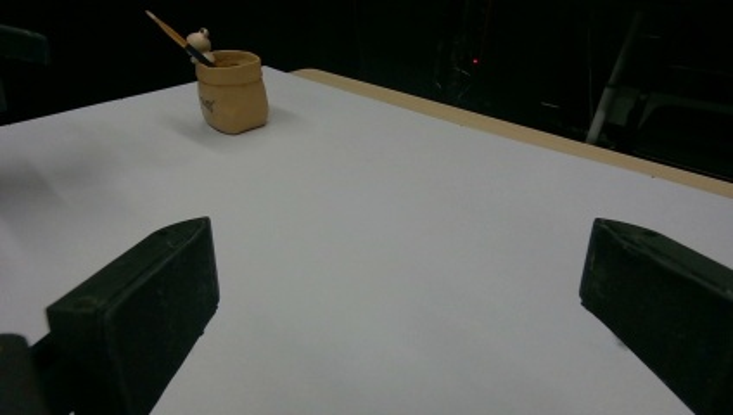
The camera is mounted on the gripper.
* **the pot near (230, 90) to the spot at pixel (99, 173) dist:** 6.0 inches
* **Euclidean distance the spot at pixel (609, 192) to the spot at pixel (331, 391):** 11.5 inches
* **estimated 3D distance, the spot at pixel (376, 97) to the spot at pixel (464, 180):** 11.5 inches
* **closer to viewer the pot near (230, 90) vs the spot at pixel (331, 391):** the spot at pixel (331, 391)
* **depth at the spot at pixel (609, 192):** 13.0 inches
* **camera-nearest of the spot at pixel (142, 398) and the spot at pixel (99, 173):** the spot at pixel (142, 398)
